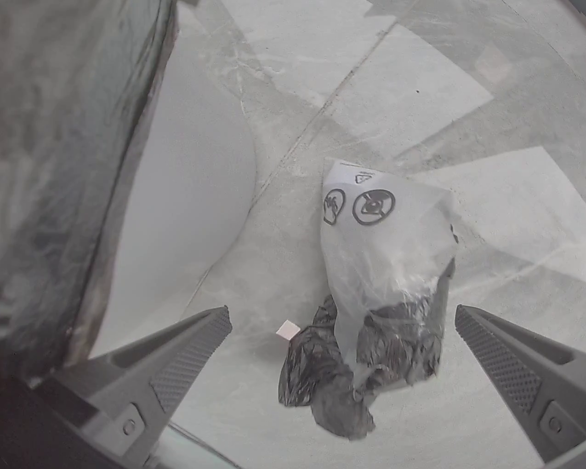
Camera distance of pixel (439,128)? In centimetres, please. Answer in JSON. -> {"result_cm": 16.2}
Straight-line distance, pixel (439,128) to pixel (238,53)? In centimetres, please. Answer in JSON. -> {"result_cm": 19.6}
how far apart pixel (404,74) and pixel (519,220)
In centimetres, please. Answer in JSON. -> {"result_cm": 17.4}
